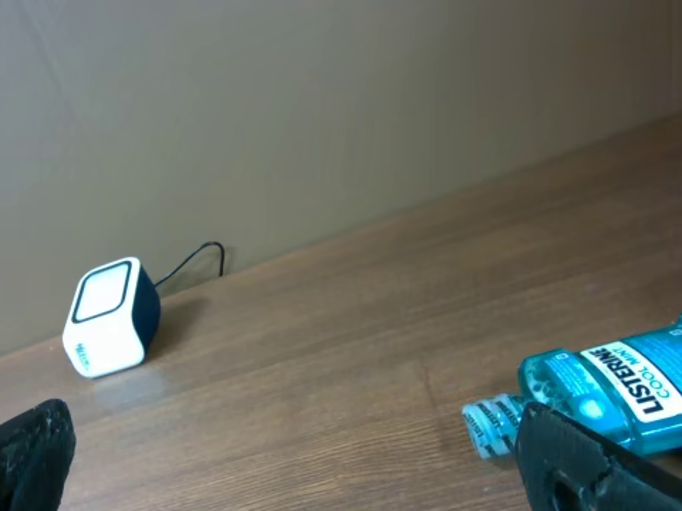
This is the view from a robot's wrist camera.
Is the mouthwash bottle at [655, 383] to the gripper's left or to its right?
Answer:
Right.
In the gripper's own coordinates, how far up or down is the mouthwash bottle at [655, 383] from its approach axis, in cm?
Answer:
8.6 cm down.
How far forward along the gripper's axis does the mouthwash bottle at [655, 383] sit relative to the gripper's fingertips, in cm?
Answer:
11.5 cm.
